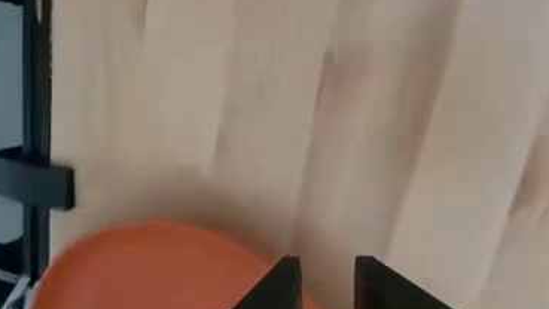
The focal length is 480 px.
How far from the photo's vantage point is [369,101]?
0.683 ft

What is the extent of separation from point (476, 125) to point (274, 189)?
9.4cm

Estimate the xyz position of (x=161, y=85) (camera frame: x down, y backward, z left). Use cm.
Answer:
(-3.3, -24.1, 5.5)

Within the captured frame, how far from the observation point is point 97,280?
251 mm

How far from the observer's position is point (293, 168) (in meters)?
0.226

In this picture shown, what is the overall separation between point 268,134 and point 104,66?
94 mm

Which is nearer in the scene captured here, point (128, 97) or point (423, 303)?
point (423, 303)

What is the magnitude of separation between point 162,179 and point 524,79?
0.173 metres

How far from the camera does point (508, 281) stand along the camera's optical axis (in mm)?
201

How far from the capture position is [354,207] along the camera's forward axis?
21.9 cm

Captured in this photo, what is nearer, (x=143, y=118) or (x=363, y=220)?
(x=363, y=220)

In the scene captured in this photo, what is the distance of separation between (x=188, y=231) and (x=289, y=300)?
0.152 m

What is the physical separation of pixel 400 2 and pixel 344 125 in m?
0.055

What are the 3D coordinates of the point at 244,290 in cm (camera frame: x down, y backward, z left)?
(6.7, -23.3, 1.5)

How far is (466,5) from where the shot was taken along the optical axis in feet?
0.619

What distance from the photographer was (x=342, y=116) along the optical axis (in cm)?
21.3

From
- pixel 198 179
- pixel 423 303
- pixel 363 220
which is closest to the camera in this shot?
pixel 423 303

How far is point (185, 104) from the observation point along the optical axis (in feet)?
0.784

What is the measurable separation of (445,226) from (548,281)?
0.155 ft

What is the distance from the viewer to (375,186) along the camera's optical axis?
21.4 centimetres

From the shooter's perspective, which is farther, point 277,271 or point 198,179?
point 198,179

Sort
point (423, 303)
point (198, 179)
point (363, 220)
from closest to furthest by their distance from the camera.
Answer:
point (423, 303) < point (363, 220) < point (198, 179)

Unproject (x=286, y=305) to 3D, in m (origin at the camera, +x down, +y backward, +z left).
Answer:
(0.025, -0.078, -0.002)
